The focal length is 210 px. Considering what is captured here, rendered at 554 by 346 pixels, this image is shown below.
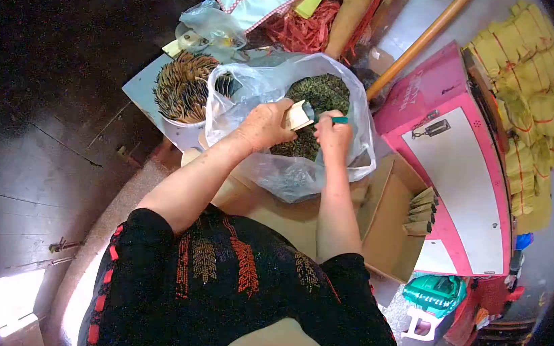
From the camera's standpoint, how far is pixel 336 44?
1.764 ft

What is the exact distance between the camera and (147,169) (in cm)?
79.2

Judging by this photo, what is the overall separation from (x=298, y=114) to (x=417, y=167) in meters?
0.54

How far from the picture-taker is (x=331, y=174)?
38.5cm

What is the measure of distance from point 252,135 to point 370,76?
2.541 feet

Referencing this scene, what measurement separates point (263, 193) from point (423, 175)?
592 mm

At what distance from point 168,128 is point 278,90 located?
271 mm

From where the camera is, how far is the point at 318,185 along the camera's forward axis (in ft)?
1.39

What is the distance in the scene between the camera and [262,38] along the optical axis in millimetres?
516

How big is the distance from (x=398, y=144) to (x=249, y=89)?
0.54 metres

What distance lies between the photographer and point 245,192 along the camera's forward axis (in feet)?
1.49

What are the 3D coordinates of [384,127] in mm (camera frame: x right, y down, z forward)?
(515, -209, 871)

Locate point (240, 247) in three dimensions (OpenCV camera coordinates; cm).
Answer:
(-4.7, 9.9, 25.7)

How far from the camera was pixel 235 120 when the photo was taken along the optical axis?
41.5cm

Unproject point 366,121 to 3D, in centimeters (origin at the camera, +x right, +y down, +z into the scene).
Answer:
(20.2, -11.4, 42.6)

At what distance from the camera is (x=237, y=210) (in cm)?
46.2

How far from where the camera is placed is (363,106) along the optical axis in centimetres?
41.8
